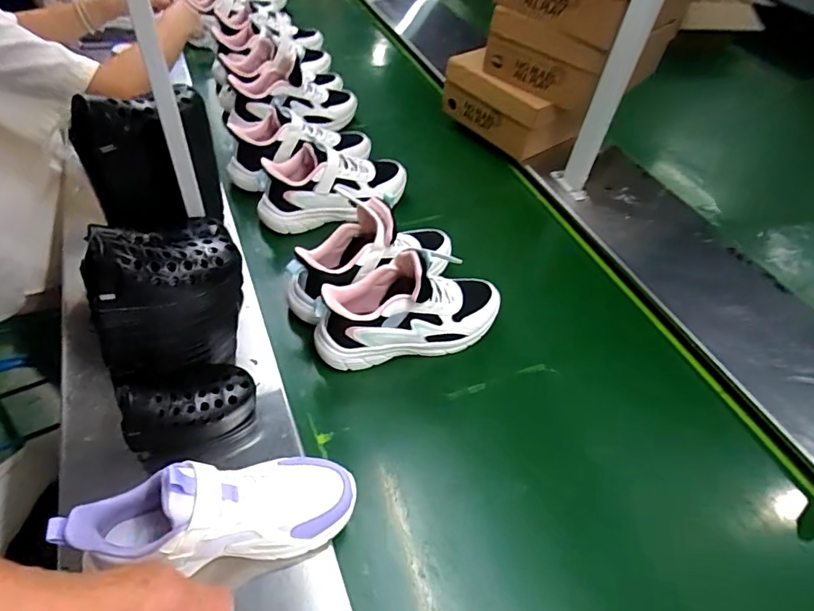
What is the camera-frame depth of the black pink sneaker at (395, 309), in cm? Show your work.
Opposite edges: (313, 334), (501, 300)
Real span across the view: about 25.0 cm
Apparent span = sqrt((501 - 313)^2 + (334 - 300)^2) = 191 px
Focal length: about 490 px
Depth = focal length * real span / apparent span = 490 * 25.0 / 191 = 64.1 cm
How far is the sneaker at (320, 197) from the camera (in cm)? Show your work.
Opposite edges: (257, 209), (407, 172)
Real span across the view: about 25.8 cm
Apparent span = sqrt((407 - 257)^2 + (209 - 172)^2) = 154 px
Depth = focal length * real span / apparent span = 490 * 25.8 / 154 = 82.1 cm
